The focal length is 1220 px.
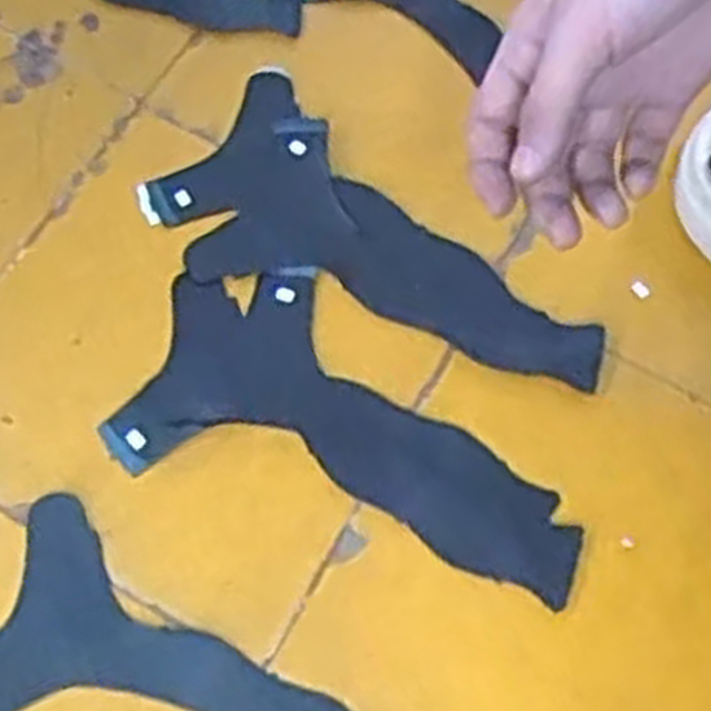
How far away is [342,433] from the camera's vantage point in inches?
21.24

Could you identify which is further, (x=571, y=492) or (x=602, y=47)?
(x=571, y=492)

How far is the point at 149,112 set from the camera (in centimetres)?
60.3

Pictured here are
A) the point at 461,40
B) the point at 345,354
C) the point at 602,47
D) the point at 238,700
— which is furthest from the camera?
the point at 461,40

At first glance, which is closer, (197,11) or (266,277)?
(266,277)

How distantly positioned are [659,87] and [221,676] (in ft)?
0.936

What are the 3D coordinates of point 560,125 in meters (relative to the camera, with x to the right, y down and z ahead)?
(0.067, -0.076, 0.396)

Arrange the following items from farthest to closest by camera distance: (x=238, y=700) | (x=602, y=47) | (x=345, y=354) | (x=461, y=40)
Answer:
(x=461, y=40) → (x=345, y=354) → (x=238, y=700) → (x=602, y=47)

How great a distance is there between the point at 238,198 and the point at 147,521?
15.9 cm

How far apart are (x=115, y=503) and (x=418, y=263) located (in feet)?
0.572

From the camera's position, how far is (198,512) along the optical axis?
52.7cm

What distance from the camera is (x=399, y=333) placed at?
557 mm

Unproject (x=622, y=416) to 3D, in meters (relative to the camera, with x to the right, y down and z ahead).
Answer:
(0.117, 0.026, 0.546)

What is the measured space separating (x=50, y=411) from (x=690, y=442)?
28.1 cm

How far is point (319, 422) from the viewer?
541 mm

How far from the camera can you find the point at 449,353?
55.4 cm

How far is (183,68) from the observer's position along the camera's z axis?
610 mm

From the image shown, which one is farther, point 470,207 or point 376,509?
point 470,207

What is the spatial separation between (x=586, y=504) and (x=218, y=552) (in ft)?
0.515

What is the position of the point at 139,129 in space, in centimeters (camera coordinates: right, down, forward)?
(-10.8, -11.3, 59.8)

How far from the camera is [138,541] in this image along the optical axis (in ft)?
1.720

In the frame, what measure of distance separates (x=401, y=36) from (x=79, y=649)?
0.328 metres

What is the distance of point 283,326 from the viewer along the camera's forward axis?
0.558 meters
